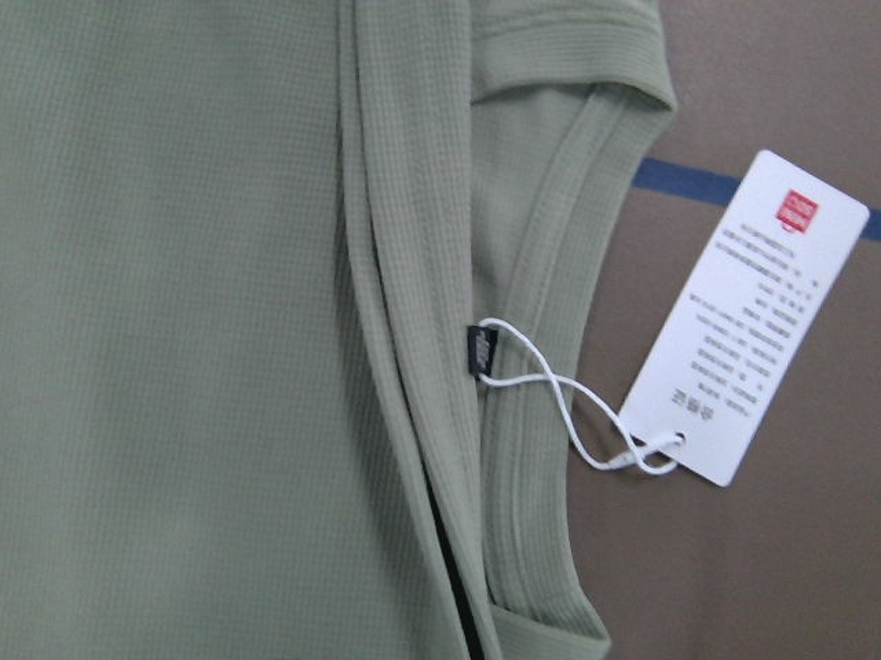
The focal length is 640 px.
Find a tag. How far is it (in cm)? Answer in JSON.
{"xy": [763, 275], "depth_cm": 20.0}
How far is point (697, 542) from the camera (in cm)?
19.5
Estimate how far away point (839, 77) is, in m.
0.204
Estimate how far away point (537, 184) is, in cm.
19.5
